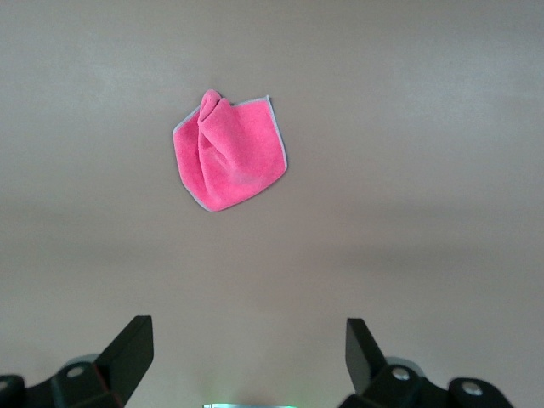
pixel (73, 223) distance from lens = 58.8 cm
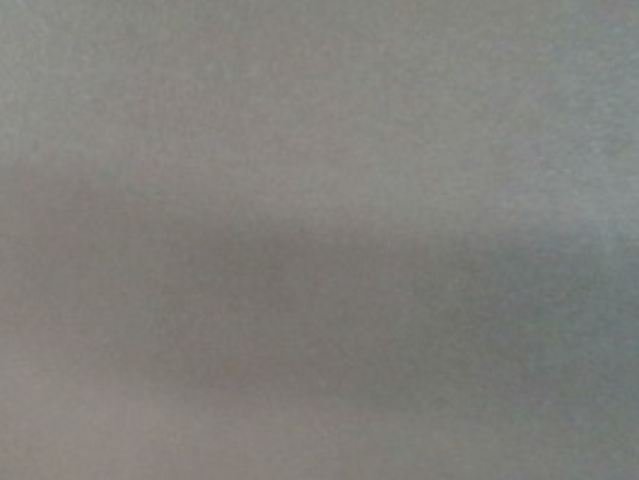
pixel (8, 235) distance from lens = 16.9 cm
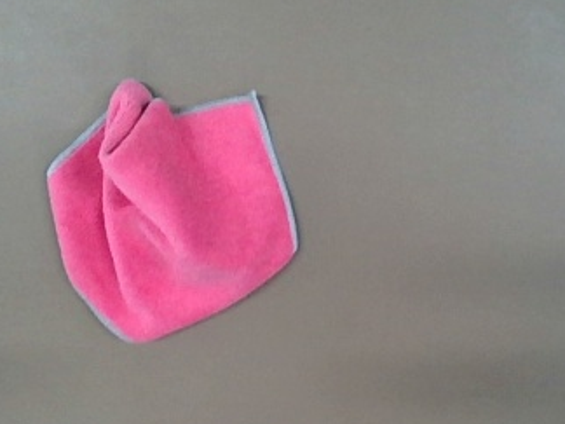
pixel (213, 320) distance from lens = 53.6 cm
